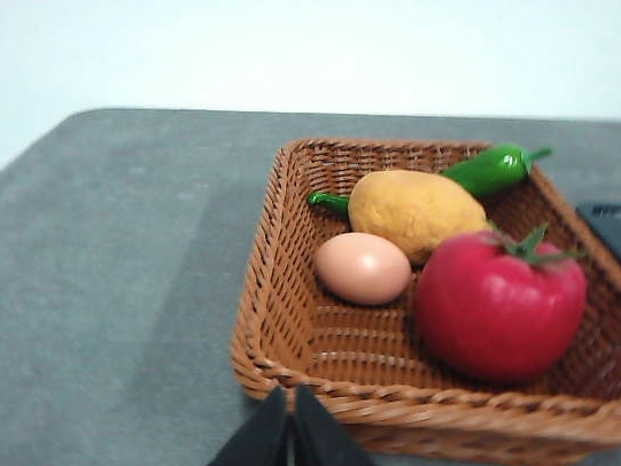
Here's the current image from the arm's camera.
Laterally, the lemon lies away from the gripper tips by 78 millimeters to the right.
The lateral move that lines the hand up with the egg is 42 millimeters to the right.
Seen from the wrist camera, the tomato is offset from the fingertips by 94 millimeters to the right.
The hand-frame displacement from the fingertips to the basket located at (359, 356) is 38 millimeters to the right, 74 millimeters down and 153 millimeters forward.
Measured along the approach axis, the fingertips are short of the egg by 185 millimeters.
